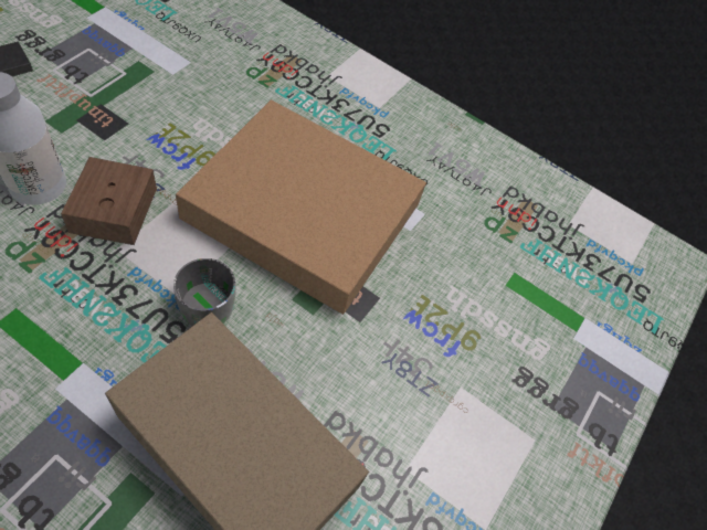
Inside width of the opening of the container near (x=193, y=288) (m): 0.05
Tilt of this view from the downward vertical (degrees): 33
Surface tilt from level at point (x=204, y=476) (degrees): 0
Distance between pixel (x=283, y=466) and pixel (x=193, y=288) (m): 0.19
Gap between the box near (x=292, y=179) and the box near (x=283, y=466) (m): 0.08
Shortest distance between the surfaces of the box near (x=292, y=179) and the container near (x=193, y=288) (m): 0.03
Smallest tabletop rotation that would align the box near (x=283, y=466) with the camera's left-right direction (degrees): 44
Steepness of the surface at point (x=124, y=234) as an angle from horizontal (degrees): 90
